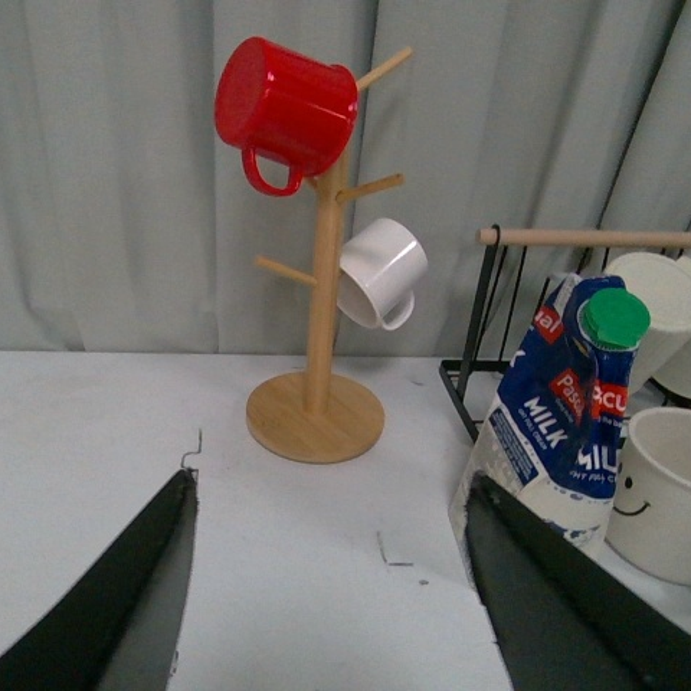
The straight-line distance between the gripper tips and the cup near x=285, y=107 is 29.6 cm.
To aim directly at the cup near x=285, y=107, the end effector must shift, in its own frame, up.
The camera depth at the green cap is 28.4 cm.
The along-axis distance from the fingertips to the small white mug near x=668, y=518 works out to 18.3 cm.
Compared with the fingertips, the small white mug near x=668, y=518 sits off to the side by 24.6 cm right.
